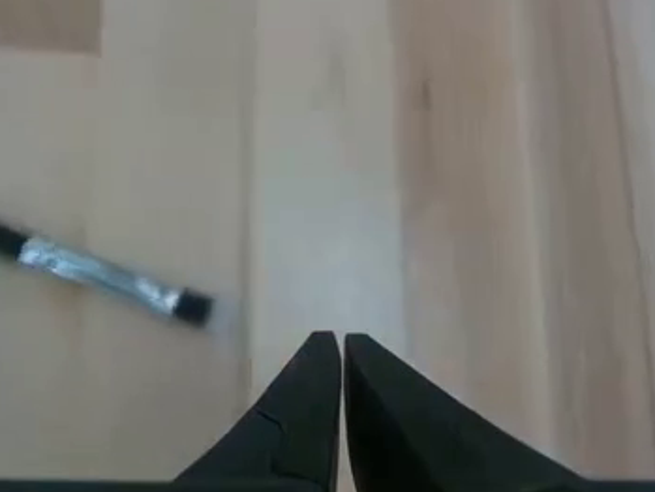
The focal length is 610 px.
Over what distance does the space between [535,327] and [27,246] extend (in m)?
0.143

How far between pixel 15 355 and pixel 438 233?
0.390 feet

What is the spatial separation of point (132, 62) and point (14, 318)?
76 mm

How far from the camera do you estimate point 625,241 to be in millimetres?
196

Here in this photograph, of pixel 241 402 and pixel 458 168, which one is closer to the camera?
pixel 241 402

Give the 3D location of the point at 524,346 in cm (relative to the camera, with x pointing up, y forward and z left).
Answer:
(-2.9, 18.0, -5.6)

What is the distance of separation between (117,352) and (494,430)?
11.0 cm

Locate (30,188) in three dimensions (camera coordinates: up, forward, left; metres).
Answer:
(0.015, 0.154, 0.078)

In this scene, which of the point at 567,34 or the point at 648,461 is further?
the point at 567,34

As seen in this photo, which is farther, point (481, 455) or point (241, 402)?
point (241, 402)

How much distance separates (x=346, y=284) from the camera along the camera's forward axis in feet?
0.560

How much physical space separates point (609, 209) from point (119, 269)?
0.486 ft

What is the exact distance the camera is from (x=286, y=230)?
0.556 ft

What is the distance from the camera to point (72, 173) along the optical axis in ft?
0.518

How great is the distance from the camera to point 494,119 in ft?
0.633

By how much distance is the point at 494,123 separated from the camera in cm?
19.2

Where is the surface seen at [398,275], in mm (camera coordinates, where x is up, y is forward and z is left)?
(-8, 175, -20)

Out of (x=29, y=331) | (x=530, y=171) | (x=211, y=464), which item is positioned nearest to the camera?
(x=211, y=464)

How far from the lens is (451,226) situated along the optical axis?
0.182 m

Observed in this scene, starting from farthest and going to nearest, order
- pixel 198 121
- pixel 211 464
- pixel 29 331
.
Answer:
1. pixel 198 121
2. pixel 29 331
3. pixel 211 464

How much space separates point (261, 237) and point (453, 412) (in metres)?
0.101

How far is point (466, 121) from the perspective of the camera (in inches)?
7.48

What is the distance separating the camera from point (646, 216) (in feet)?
0.654
